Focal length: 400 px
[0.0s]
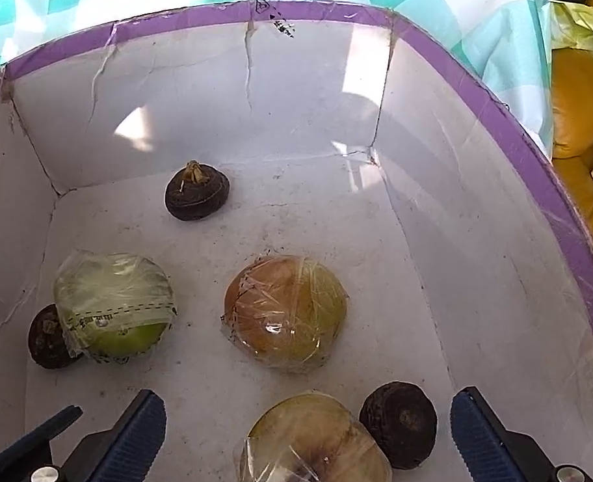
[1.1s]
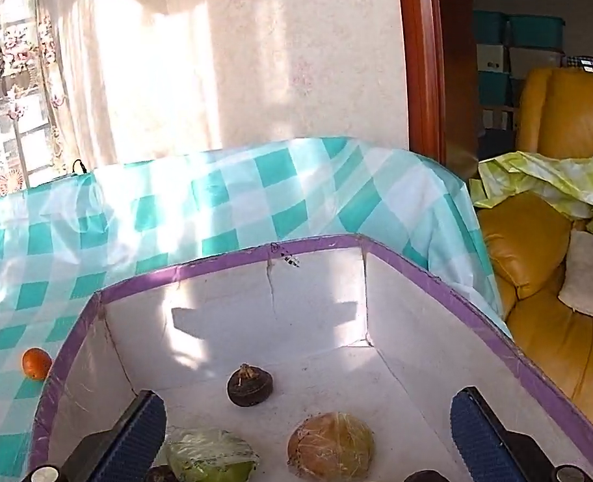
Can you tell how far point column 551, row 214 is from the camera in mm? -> 908 mm
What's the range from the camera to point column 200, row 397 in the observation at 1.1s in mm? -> 334 mm
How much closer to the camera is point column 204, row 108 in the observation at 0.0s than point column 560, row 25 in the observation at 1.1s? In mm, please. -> 2596 mm
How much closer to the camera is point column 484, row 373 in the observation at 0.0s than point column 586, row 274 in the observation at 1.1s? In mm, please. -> 594 mm
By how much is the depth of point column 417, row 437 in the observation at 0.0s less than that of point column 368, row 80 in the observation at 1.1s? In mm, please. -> 606 mm
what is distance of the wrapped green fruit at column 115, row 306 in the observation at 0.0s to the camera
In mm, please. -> 166 mm
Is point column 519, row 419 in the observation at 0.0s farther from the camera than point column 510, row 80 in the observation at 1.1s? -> No
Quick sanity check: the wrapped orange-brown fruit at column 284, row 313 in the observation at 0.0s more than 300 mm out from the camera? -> No
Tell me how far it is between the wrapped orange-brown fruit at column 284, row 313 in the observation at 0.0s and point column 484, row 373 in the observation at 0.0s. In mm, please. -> 97 mm
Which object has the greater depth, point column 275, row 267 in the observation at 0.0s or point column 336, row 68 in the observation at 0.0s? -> Point column 336, row 68 in the observation at 0.0s
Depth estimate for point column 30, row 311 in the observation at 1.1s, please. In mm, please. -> 530 mm
